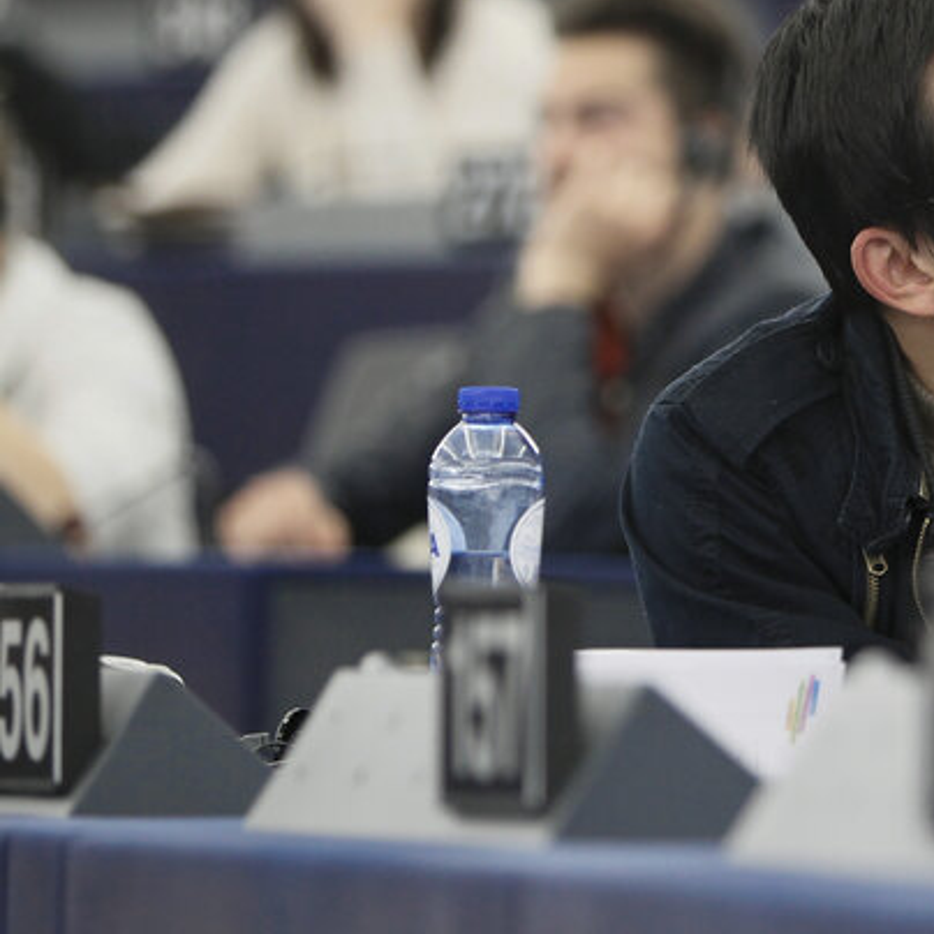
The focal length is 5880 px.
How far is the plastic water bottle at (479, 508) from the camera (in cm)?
532.9
